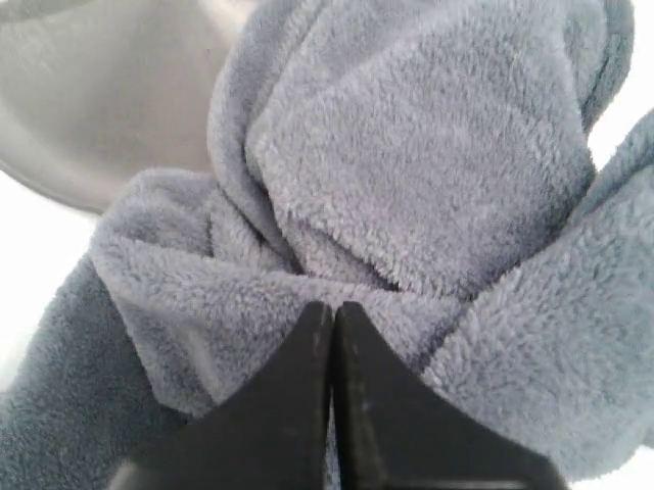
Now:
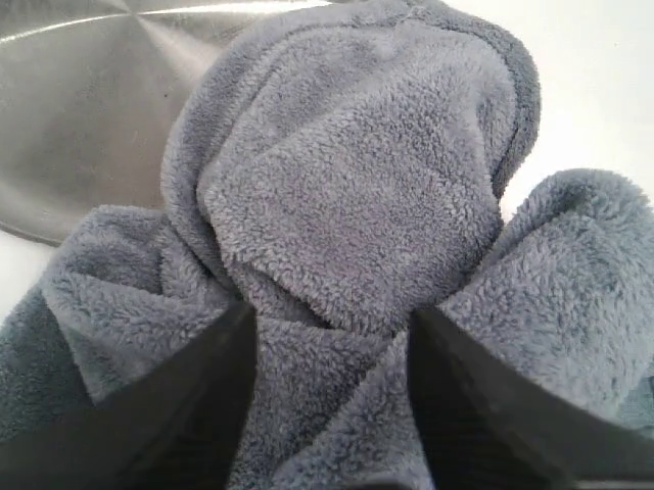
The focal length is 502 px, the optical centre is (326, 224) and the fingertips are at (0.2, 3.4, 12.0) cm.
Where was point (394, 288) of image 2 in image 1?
[470, 245]
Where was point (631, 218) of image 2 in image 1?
out of view
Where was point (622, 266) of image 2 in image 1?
out of view
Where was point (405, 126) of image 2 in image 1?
[479, 54]
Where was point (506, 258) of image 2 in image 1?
[610, 202]
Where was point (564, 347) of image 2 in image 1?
out of view
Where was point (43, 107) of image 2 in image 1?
[84, 71]
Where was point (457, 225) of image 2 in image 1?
[542, 170]
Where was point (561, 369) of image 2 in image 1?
out of view
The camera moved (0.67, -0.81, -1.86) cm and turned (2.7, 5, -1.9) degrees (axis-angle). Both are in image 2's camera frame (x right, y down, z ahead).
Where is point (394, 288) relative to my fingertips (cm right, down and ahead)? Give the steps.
Match in image 1: (470, 245)
Lens distortion: small
Corrected for the turn = (470, 245) rotated by (-2.7, -5, 1.9) degrees = (423, 272)
Disparity in x = 423 - 394 = 29 px
Pixels from centre = 423 - 326 = 97 px
Depth = (focal length × move right - pixels from centre × move ahead) / disparity = (502 × 0.67 - 97 × (-1.86)) / 29 = (336.34 - (-180.42)) / 29 = 516.76 / 29 = 17.8 cm
Right of the camera = (x - centre x) × depth / focal length = (394 - 326) × 17.8 / 502 = 2.4 cm
Down from the camera = (y - centre y) × depth / focal length = (288 - 224) × 17.8 / 502 = 2.3 cm
From the fingertips = (right, down, depth) - fingertips = (2.4, 2.3, 17.8) - (0.2, 3.4, 12.0) = (2.2, -1.1, 5.8) cm
Would closing now pinch that exact spot? no
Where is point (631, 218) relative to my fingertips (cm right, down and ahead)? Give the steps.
Match in image 1: out of view, so can't triangulate
Depth ≈ 14.7 cm
Right of the camera = (x - centre x) × depth / focal length = (631 - 326) × 14.7 / 502 = 8.9 cm
Down from the camera = (y - centre y) × depth / focal length = (218 - 224) × 14.7 / 502 = -0.2 cm
From the fingertips = (right, down, depth) - fingertips = (8.9, -0.2, 14.7) - (0.2, 3.4, 12.0) = (8.7, -3.6, 2.7) cm
Would closing now pinch that exact spot? no
